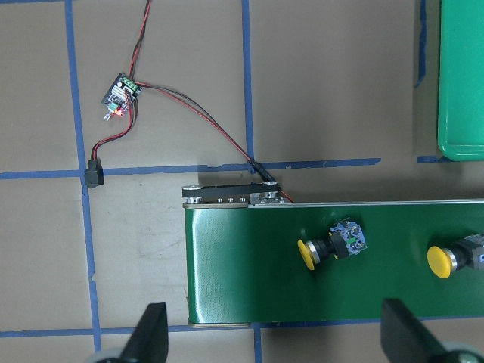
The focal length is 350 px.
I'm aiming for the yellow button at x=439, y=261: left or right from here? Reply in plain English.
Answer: Relative to the gripper, the yellow button at x=439, y=261 is on the right.
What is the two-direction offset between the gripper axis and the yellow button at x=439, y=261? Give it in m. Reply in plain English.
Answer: Aligning the claw with the yellow button at x=439, y=261 in the gripper's frame takes 0.223 m to the right and 0.067 m down.
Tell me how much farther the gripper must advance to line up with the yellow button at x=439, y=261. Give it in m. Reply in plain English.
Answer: Only counting the approach direction, the yellow button at x=439, y=261 is forward of the fingertip plane by 0.261 m.
